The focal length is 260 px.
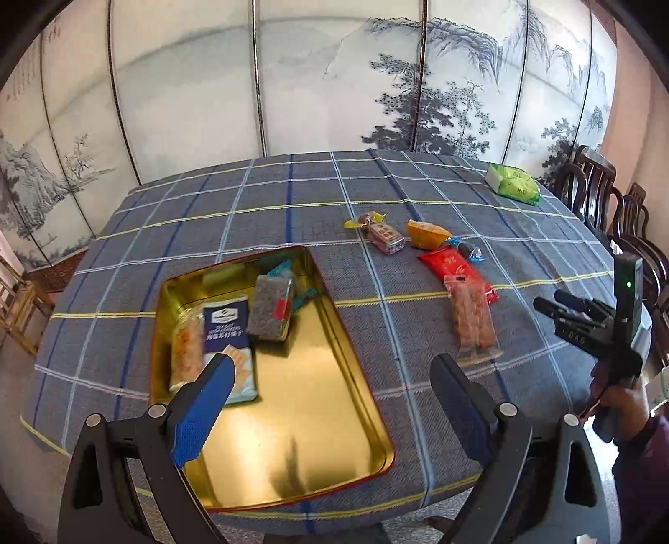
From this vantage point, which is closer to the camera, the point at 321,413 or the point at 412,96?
the point at 321,413

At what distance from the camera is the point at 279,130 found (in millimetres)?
684

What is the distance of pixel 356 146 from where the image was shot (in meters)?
0.754

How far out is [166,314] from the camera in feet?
0.764

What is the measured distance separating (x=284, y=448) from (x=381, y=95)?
862 mm

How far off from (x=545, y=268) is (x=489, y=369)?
256mm

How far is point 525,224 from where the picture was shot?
0.419 metres

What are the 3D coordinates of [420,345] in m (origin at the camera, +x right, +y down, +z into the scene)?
(0.090, 0.063, 0.251)

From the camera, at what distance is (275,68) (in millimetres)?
530

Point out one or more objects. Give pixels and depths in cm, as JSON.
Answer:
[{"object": "red packet", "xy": [457, 268], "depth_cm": 31.1}, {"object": "small wrapped cake", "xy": [384, 237], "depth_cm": 33.3}, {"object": "blue cracker pack", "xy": [228, 330], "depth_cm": 24.1}, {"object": "painted folding screen", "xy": [293, 83], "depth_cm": 57.5}, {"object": "green pack", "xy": [517, 184], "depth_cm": 46.7}, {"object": "grey bar", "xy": [271, 307], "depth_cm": 23.7}]

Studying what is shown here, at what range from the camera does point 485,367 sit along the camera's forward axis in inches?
9.01

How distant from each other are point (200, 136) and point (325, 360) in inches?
31.18

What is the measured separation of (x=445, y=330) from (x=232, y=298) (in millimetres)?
240

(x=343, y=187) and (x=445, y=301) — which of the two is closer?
(x=445, y=301)

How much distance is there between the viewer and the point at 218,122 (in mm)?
622

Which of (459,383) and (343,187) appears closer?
(459,383)

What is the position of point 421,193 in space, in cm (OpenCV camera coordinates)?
(17.6, -18.1, 46.9)

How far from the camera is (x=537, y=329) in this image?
0.256 meters
